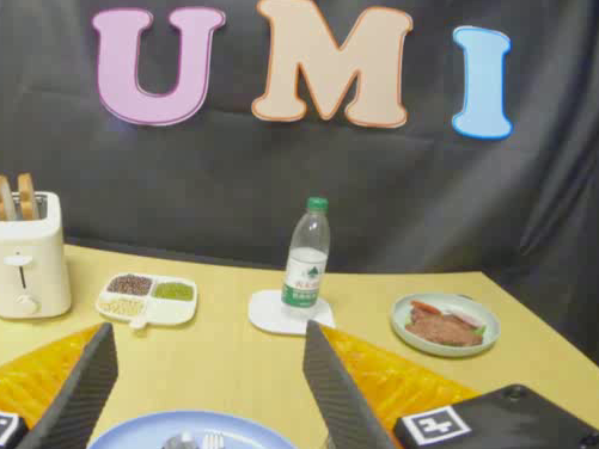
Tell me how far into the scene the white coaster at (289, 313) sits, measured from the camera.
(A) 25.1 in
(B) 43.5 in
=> A
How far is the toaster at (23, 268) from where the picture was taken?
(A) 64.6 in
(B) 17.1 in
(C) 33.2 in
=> B
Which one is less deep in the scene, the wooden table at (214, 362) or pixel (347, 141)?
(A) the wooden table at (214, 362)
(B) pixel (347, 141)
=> A
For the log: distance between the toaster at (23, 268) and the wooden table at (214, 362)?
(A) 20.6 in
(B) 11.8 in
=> B
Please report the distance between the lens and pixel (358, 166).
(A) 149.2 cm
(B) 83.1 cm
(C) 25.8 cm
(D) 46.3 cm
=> B
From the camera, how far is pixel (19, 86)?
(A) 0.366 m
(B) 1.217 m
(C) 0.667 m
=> C
